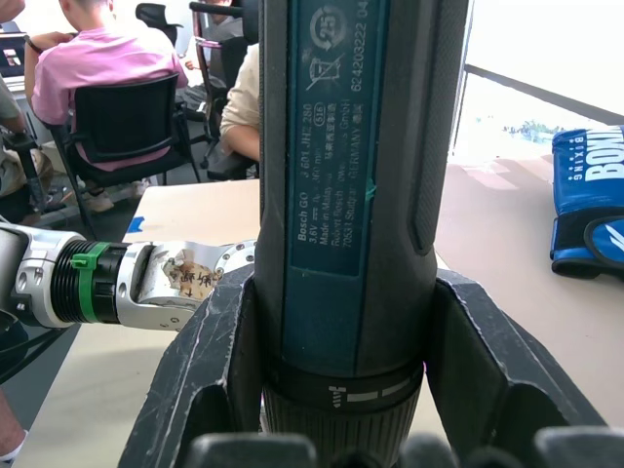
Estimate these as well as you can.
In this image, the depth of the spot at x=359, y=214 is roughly 6.3 centimetres.
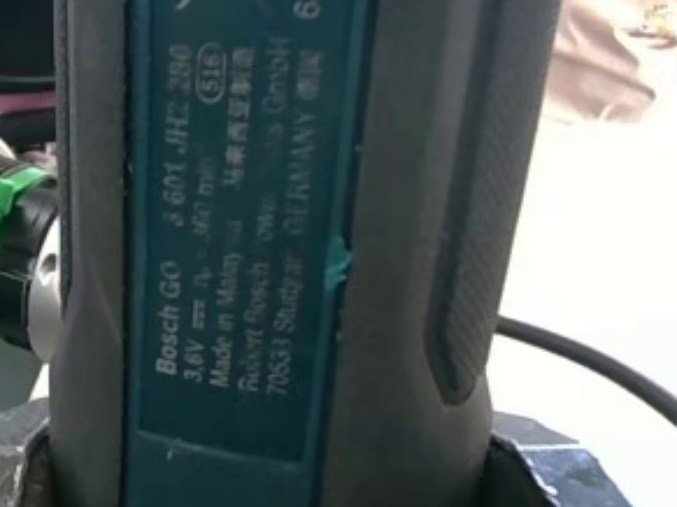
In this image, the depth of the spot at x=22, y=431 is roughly 8.0 centimetres.
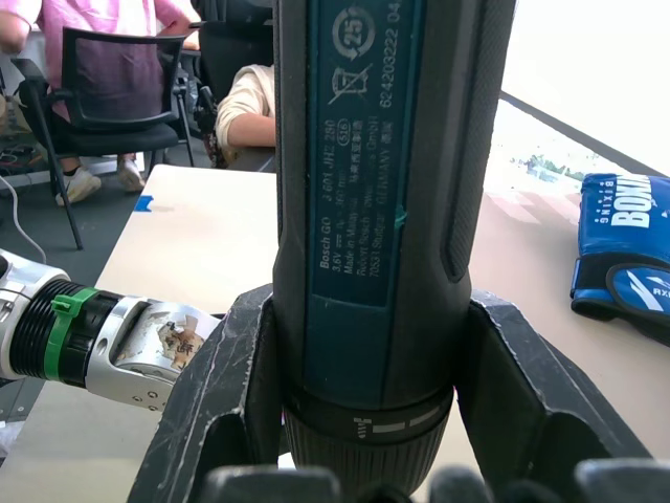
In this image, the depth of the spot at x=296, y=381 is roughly 7.8 centimetres.
